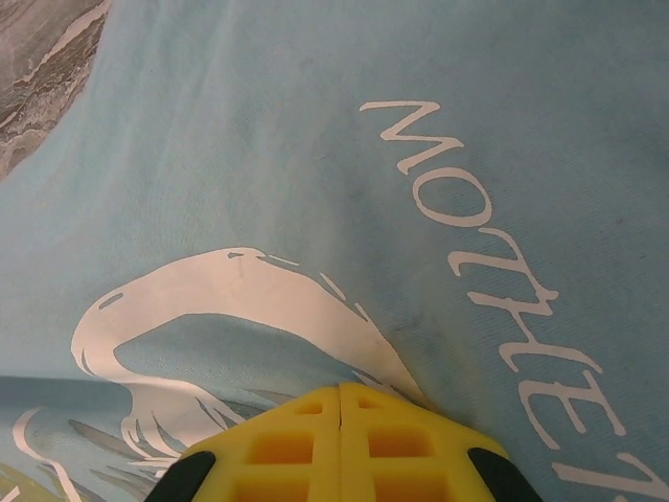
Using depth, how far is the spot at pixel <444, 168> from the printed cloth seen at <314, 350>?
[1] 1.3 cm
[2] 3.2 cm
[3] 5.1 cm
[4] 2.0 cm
[3]
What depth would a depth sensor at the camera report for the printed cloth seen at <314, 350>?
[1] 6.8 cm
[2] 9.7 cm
[2]
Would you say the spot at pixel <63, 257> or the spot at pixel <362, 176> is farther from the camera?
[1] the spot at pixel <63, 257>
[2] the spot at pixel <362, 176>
[1]
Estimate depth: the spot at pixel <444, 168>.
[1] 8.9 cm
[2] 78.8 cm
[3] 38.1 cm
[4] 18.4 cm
[1]
